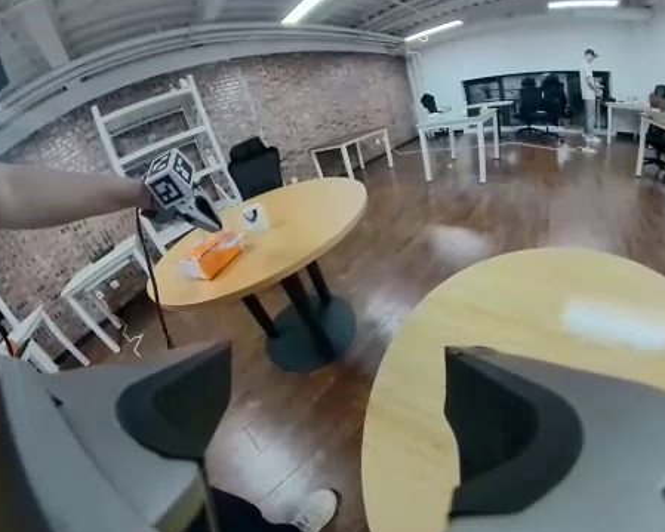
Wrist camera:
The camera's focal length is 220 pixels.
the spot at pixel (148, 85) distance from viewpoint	164.1 cm
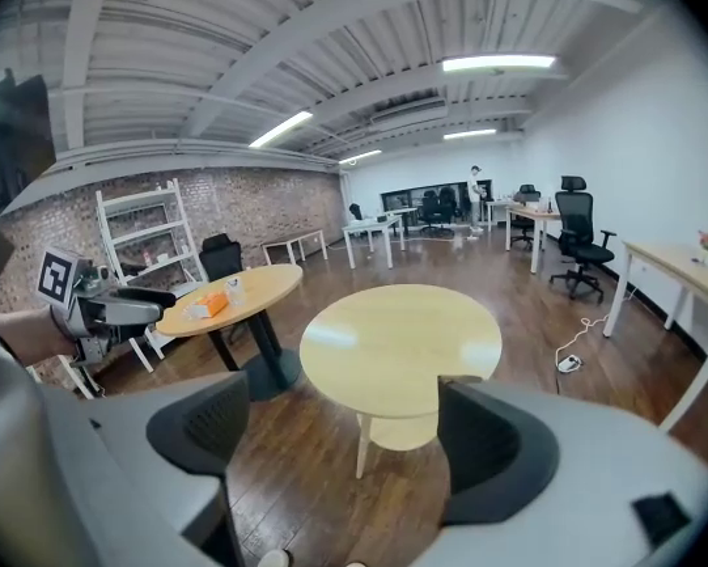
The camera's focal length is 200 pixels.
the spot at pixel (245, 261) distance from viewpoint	344.1 cm
